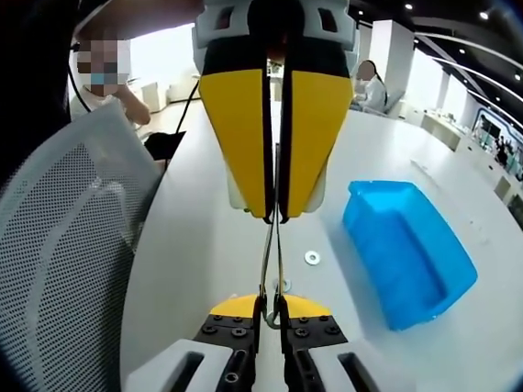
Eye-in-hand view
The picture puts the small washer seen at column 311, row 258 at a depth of 18.5 cm.
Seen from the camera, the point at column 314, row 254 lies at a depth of 19.0 cm.
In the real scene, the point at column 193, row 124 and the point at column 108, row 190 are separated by 35.5 cm, point to point.
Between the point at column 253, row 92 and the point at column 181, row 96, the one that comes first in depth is the point at column 253, row 92.
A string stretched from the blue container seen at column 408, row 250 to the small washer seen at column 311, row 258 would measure 13.5 cm.
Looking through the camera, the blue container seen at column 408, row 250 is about 18.6 cm away.
